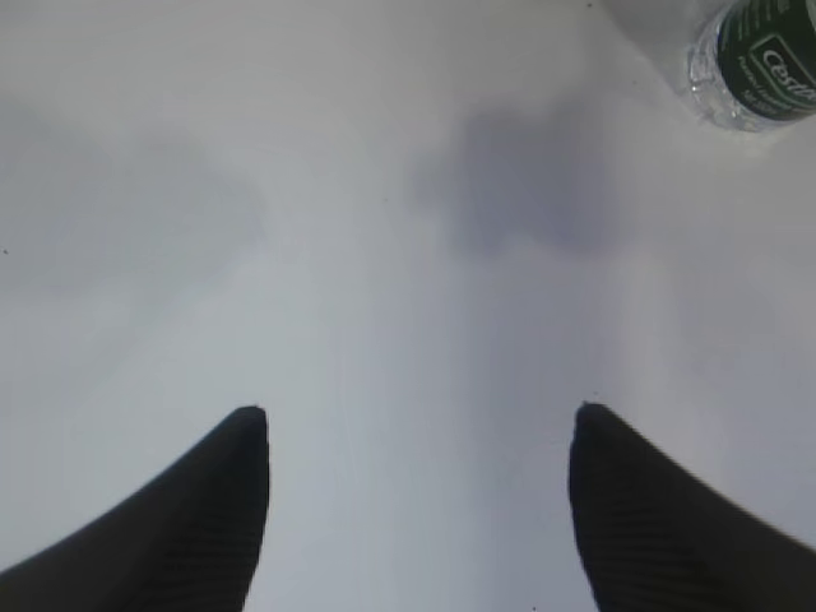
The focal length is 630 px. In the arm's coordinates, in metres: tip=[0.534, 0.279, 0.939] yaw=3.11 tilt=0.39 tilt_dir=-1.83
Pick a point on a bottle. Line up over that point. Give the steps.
Bottle: at (760, 58)
Where the gripper would land: (381, 360)
Offset right in the image: about 0.141 m
Offset up in the image: about 0.123 m
Image right, in the arm's axes = (cos(yaw), sin(yaw)) = (cos(3.11), sin(3.11)) = (-1.000, 0.032)
Image up, in the arm's axes = (-sin(yaw), cos(yaw)) = (-0.032, -1.000)
Move = offset right * image right + offset up * image up = 0.141 * (-1.000, 0.032) + 0.123 * (-0.032, -1.000) = (-0.145, -0.118) m
New position = tip + move = (0.534, 0.279) + (-0.145, -0.118) = (0.389, 0.161) m
Distance to move = sqrt((-0.145)^2 + (-0.118)^2) = 0.187 m
Already lined up (within 0.02 m)? 0.187 >= 0.02, so no
